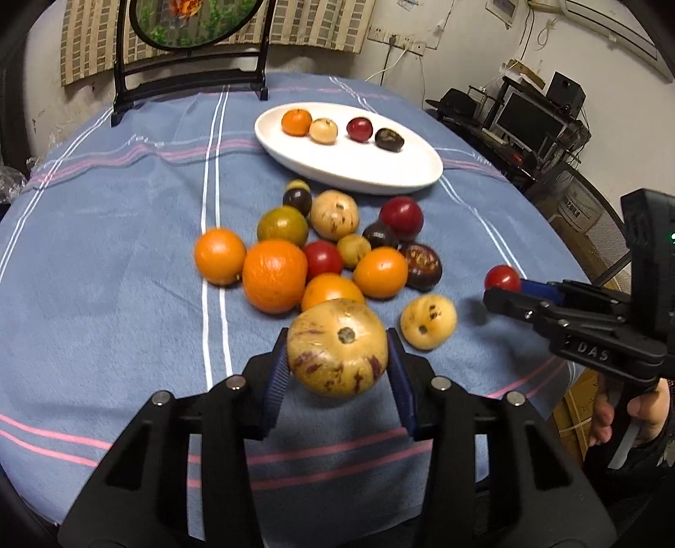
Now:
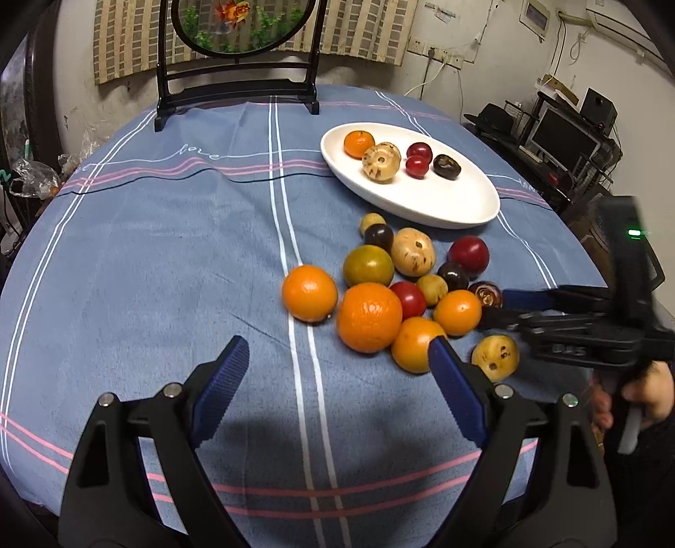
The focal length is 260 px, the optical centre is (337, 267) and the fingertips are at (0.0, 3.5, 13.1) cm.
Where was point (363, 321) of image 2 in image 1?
[260, 275]
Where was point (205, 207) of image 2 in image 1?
[142, 188]
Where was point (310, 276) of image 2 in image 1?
[219, 238]
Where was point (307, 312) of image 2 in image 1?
[215, 273]
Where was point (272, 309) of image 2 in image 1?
[188, 273]
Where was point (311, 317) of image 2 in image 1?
[221, 278]
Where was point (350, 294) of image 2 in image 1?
[253, 251]
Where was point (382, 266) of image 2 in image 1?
[292, 224]
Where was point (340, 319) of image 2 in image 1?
[245, 278]
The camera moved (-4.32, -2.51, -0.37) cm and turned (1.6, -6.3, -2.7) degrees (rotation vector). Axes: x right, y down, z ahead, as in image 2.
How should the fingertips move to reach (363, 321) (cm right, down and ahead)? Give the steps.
Same point in image 1: (260, 275)
Lens distortion: small
Corrected for the turn = (260, 275) rotated by (-1.6, 6.3, 2.7) degrees = (290, 279)
Disparity in x = 290 − 363 = -73 px
Pixels from centre = 290 − 337 = -47 px
Depth = (focal length × move right − pixels from centre × move ahead) / disparity = (260 × (-4.32) − (-47) × (-0.37)) / (-73) = (-1123.2 − 17.39) / (-73) = -1140.59 / (-73) = 15.6 cm
Right of the camera = (x − centre x) × depth / focal length = (363 − 337) × 15.6 / 260 = 1.6 cm
Down from the camera = (y − centre y) × depth / focal length = (321 − 267) × 15.6 / 260 = 3.2 cm
Offset = (right, down, depth) − fingertips = (1.6, 3.2, 15.6) − (0.0, 3.5, 13.1) = (1.6, -0.3, 2.5) cm
Between the fingers? no
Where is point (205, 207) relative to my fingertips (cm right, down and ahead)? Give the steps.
Same point in image 1: (142, 188)
Lens distortion: too large to triangulate
Estimated depth ≈ 23.2 cm
Right of the camera ≈ -13.3 cm
Down from the camera ≈ -6.1 cm
Offset = (right, down, depth) − fingertips = (-13.3, -6.1, 23.2) − (0.0, 3.5, 13.1) = (-13.3, -9.6, 10.1) cm
Between the fingers? no
